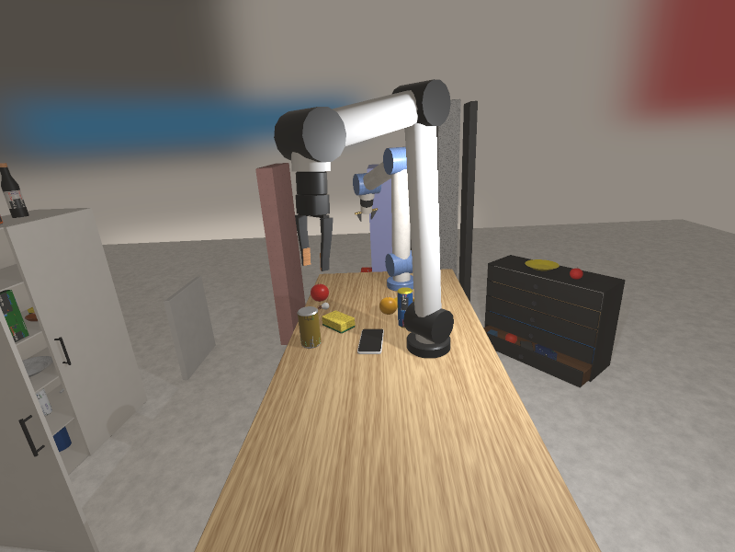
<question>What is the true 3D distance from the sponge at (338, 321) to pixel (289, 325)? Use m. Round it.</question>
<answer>Around 1.5m.</answer>
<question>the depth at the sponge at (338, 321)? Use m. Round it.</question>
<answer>Around 1.3m.</answer>
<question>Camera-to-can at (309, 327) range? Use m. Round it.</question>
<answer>Around 1.2m.</answer>
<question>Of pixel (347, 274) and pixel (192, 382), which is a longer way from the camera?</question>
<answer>Pixel (192, 382).</answer>
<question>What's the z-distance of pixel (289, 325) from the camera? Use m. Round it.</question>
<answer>Around 2.8m.</answer>
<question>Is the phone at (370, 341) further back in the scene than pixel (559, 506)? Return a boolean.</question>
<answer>True</answer>
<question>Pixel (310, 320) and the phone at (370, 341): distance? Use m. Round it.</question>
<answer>Around 0.2m.</answer>
